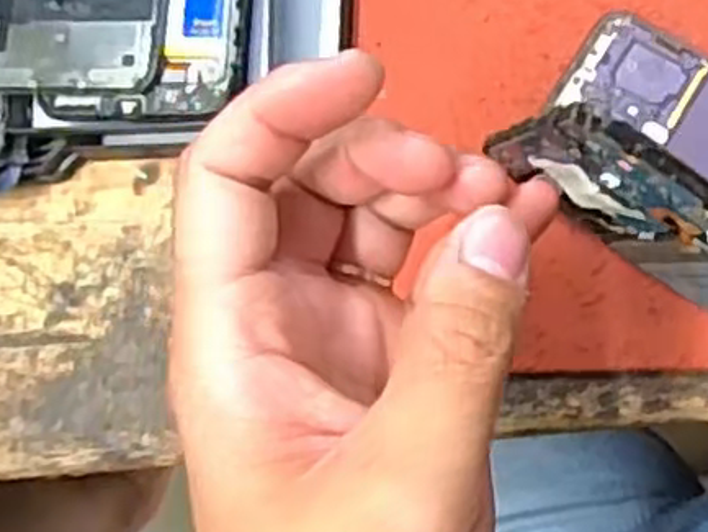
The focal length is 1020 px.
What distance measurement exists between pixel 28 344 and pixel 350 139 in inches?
8.29

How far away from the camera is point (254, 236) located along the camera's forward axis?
22.6 cm

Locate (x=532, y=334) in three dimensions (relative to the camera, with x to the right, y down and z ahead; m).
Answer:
(0.063, 0.023, 0.351)

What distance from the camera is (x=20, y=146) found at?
0.399m

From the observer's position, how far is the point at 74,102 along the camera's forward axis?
1.256ft

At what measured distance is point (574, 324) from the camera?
1.145 feet

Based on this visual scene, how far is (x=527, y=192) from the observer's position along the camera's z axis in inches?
9.45

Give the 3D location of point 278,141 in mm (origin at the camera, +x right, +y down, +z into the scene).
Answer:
(-15, -27, 227)

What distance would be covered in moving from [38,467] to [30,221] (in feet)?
0.300

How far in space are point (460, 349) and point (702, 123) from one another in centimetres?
18.2

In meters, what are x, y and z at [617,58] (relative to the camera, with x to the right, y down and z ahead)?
(0.096, -0.075, 0.356)

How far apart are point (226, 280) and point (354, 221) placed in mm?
49

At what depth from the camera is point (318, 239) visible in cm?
25.5

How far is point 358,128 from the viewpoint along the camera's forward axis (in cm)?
24.0

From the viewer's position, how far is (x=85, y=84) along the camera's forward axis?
14.75 inches

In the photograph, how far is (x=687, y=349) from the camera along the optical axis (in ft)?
1.100

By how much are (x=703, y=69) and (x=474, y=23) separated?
87 mm
